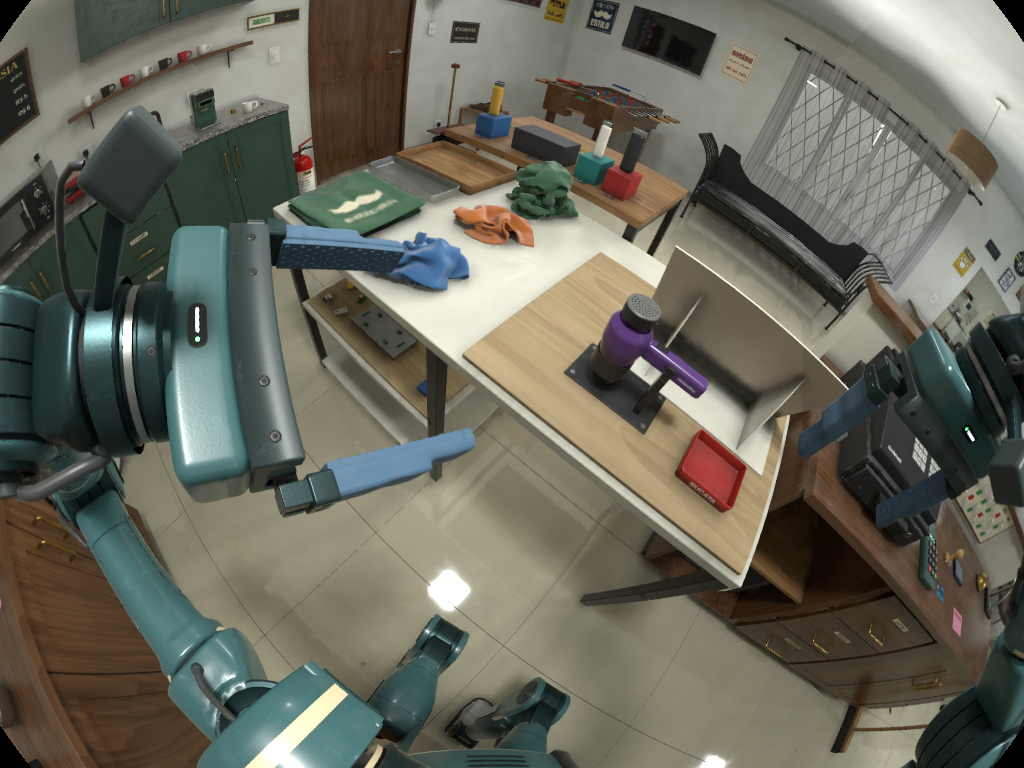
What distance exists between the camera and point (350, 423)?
1400 mm

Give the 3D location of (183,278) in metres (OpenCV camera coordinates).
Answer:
(-0.126, -0.040, 0.099)

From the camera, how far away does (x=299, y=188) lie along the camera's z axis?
2061 millimetres

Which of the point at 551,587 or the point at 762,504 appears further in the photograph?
the point at 551,587

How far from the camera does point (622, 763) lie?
797 mm

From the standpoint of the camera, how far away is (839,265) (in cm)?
266.9

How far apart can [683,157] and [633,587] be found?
14.120ft

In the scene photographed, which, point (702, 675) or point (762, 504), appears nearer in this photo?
point (762, 504)

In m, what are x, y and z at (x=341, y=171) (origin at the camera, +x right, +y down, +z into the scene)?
(-1.426, -1.777, 2.524)

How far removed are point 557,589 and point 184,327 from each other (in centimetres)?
135.8

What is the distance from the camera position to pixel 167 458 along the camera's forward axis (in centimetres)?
109.8

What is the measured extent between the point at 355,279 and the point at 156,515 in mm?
1374

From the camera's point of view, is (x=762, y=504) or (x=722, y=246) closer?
(x=762, y=504)

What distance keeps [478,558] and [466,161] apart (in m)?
1.430

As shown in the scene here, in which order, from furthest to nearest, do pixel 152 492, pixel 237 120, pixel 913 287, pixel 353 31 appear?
pixel 913 287 → pixel 353 31 → pixel 237 120 → pixel 152 492

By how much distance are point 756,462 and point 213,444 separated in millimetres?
842

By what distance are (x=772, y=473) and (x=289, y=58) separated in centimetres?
317.5

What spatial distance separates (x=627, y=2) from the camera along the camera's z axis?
7.806 feet

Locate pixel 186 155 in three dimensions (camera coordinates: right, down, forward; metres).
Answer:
(-1.597, -1.121, 1.064)

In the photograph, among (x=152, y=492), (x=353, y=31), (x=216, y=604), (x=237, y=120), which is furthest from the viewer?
(x=353, y=31)

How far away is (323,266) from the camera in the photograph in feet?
0.596

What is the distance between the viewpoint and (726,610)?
1101 millimetres

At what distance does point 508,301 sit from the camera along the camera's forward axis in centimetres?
79.1
